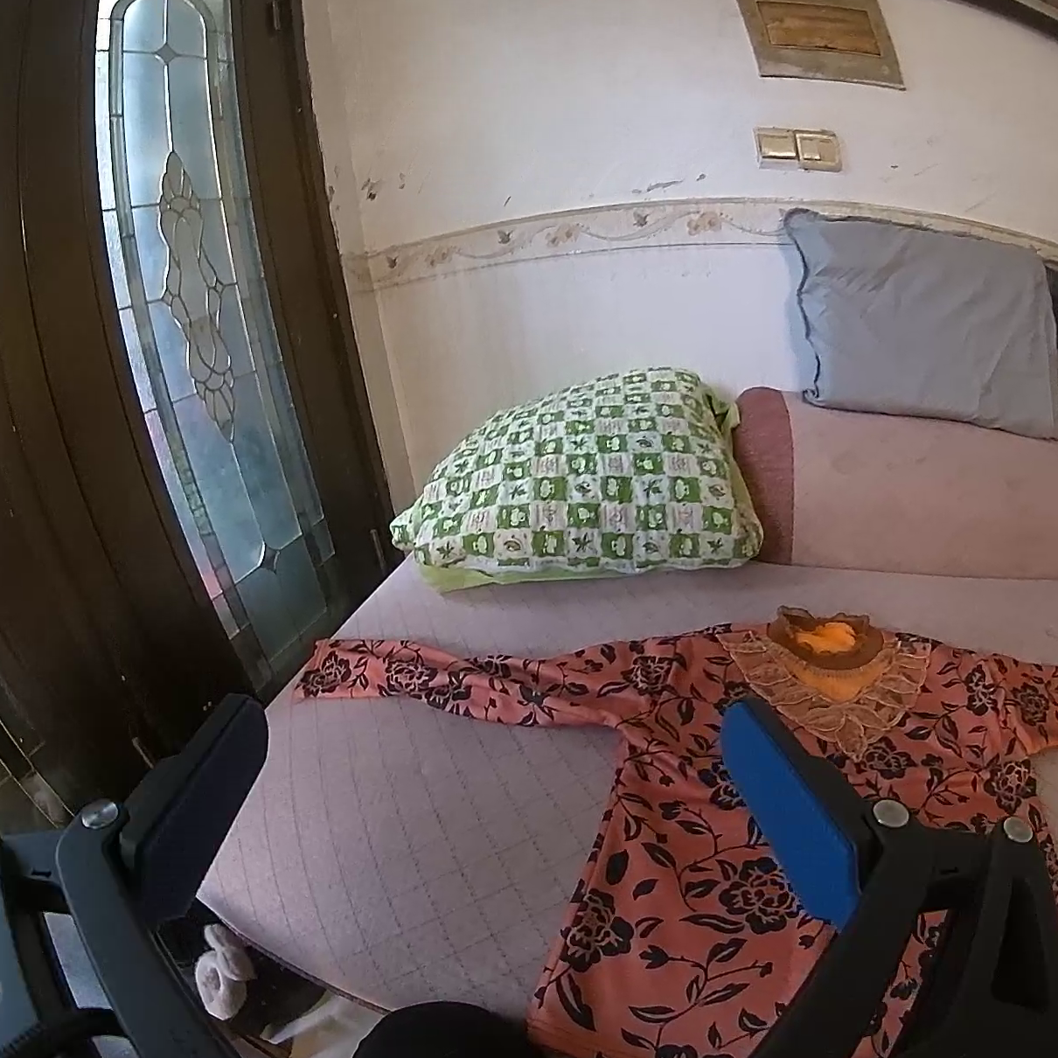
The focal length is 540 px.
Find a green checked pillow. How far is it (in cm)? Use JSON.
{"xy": [616, 474], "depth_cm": 74.5}
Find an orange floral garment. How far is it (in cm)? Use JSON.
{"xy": [685, 943], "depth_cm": 30.1}
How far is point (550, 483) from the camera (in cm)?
75.9
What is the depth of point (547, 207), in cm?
98.4
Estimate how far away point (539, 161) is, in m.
0.94
